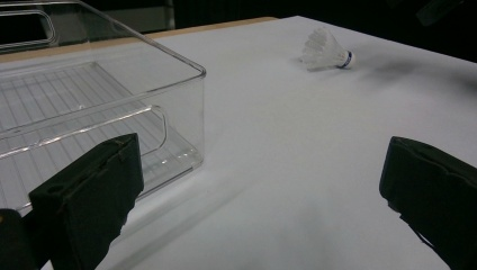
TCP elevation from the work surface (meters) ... 0.07
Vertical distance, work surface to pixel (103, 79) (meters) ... 0.00
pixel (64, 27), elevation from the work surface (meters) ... 0.04
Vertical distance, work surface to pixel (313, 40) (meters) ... 0.04
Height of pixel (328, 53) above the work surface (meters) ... 0.03
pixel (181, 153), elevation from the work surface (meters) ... 0.02
